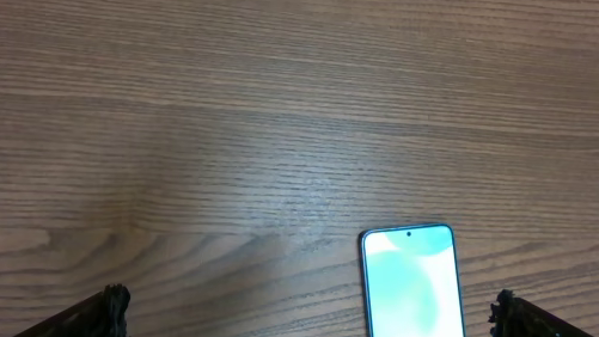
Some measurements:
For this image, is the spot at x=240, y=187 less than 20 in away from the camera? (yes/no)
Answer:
yes
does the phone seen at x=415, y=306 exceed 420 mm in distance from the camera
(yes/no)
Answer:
no
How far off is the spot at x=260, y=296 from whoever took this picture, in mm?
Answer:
About 270 mm.
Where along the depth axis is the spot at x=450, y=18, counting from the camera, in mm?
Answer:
Maybe 333 mm.
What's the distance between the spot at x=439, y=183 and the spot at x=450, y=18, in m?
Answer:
Looks like 0.145 m.
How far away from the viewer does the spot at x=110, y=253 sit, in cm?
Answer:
25.7 cm, roughly.
